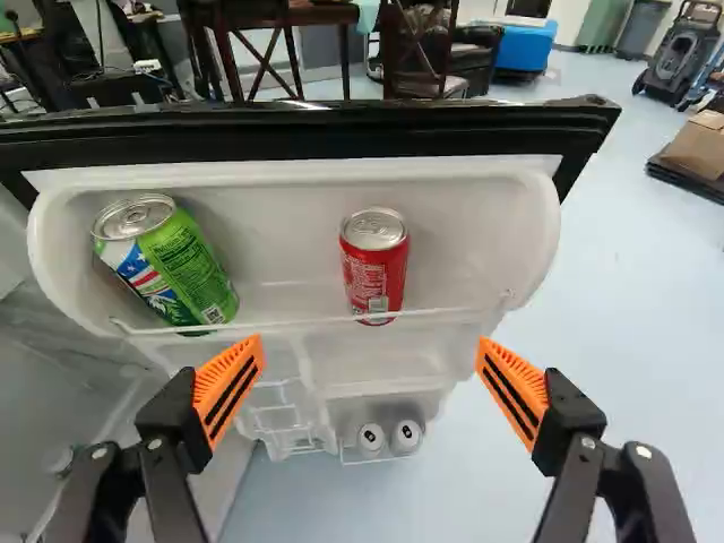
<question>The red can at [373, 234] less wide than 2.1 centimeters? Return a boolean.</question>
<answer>False</answer>
